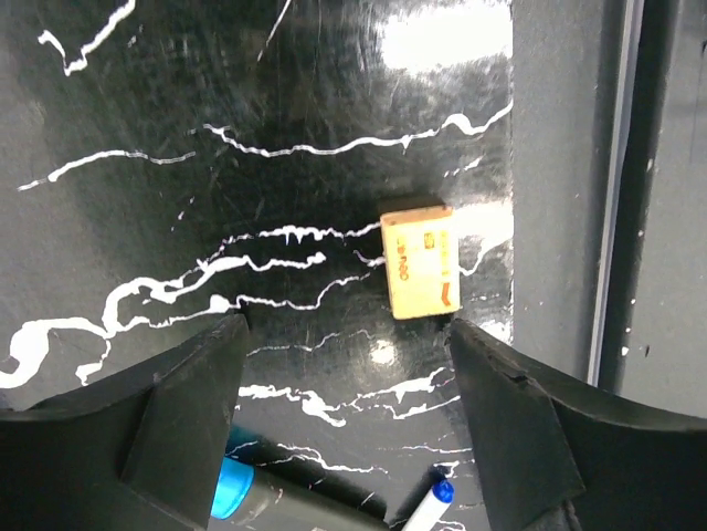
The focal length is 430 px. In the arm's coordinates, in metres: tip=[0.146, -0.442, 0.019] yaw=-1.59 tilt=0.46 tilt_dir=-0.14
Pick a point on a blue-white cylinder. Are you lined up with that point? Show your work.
Blue-white cylinder: pixel (438, 500)
Spot straight below the gripper: (348, 318)
Gap right in the image ~ 0.040 m
Gap up in the image ~ -0.091 m
Image right, in the arm's axes = (cos(yaw), sin(yaw)) = (cos(-1.59), sin(-1.59)) = (-0.019, -1.000)
Image up, in the arm's axes = (-sin(yaw), cos(yaw)) = (1.000, -0.019)
Move = gap right * image right + gap up * image up = 0.040 * (-0.019, -1.000) + (-0.091) * (1.000, -0.019) = (-0.092, -0.038) m
Goal = tip + move = (0.146, -0.442) + (-0.092, -0.038) = (0.054, -0.480) m
Distance to move = sqrt((-0.092)**2 + (-0.038)**2) = 0.100 m
Lined up (within 0.02 m)? 0.100 >= 0.02, so no
